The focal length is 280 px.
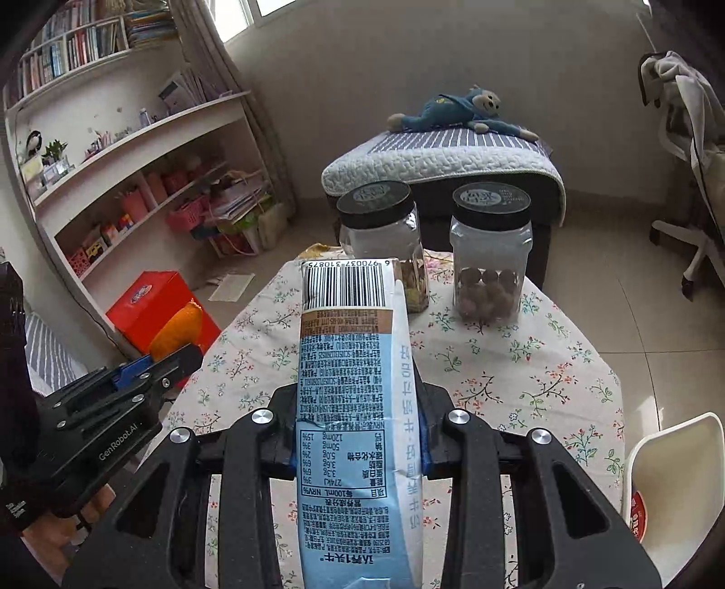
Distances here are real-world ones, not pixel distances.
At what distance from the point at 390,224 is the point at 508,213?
12.6 cm

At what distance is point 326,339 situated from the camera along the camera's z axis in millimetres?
90

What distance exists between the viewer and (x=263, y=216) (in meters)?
1.155

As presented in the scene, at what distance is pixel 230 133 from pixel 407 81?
0.837 metres

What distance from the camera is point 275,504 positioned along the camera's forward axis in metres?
0.227

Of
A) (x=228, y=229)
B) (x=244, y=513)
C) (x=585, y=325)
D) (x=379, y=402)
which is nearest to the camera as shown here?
(x=244, y=513)

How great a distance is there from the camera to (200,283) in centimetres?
120.7

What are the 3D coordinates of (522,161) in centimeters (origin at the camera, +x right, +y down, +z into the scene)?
(30.9, -26.1, 43.2)

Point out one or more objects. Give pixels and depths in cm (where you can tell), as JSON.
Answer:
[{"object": "orange peel", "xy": [179, 330], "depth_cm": 14.7}, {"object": "white bin", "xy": [675, 489]}]

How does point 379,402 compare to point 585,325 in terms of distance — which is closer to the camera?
point 379,402

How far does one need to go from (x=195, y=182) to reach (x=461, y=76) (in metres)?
1.202

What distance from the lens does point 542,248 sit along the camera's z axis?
0.528 metres

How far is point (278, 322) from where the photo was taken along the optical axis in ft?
1.447

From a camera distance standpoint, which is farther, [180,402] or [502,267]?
[180,402]

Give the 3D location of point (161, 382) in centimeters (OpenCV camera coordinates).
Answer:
(-11.1, 4.7, 12.0)

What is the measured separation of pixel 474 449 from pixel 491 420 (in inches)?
8.83

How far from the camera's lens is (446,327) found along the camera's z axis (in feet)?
1.147

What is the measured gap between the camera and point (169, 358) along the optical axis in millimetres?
136
